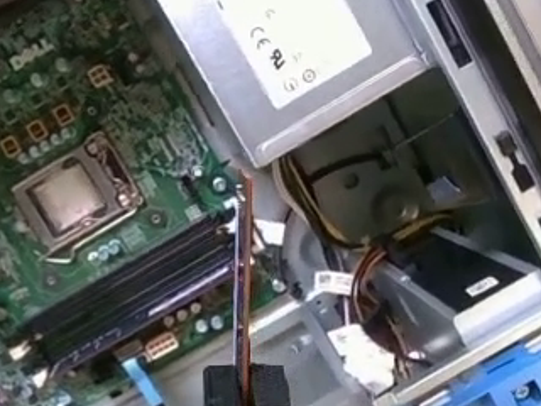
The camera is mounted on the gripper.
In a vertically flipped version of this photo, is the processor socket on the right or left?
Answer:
left
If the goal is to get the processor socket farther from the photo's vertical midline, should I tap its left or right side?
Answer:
right
